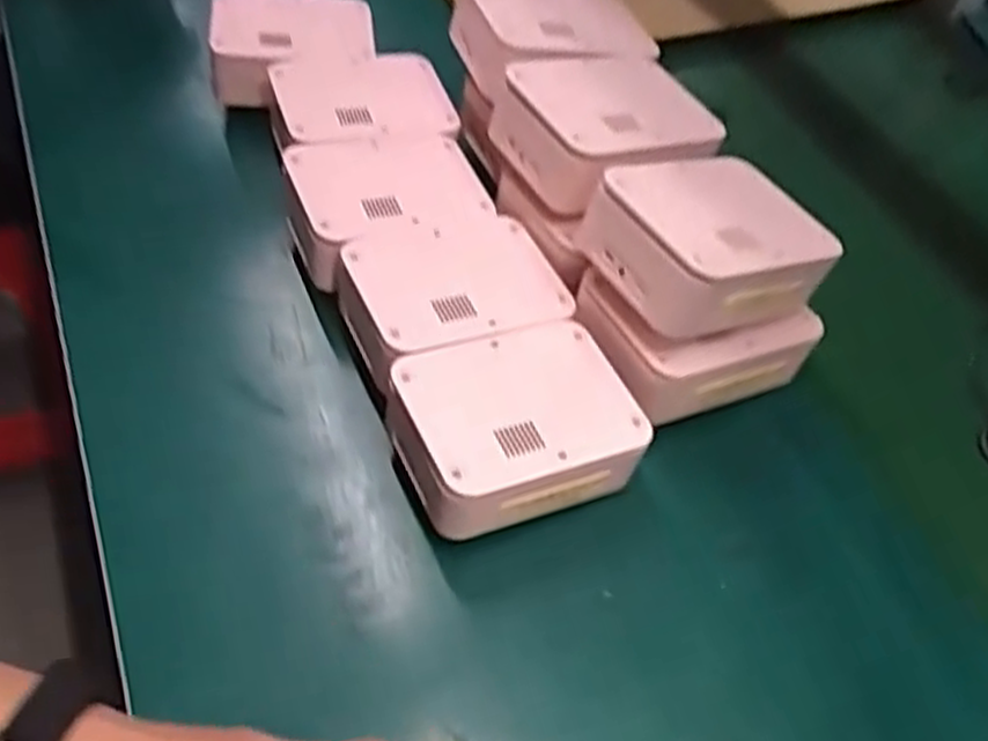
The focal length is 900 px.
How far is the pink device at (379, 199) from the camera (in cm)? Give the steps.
Endpoints: (293, 238), (463, 152)
Real size ≈ 13.0 cm
Size in pixels = sqrt((463 - 293)^2 + (238 - 152)^2) = 191 px
Depth = focal length * real size / size in pixels = 900 * 13.0 / 191 = 61.3 cm
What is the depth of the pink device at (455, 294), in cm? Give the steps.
Endpoints: (346, 325), (537, 245)
Real size ≈ 13.2 cm
Size in pixels = sqrt((537 - 346)^2 + (325 - 245)^2) = 207 px
Depth = focal length * real size / size in pixels = 900 * 13.2 / 207 = 57.4 cm
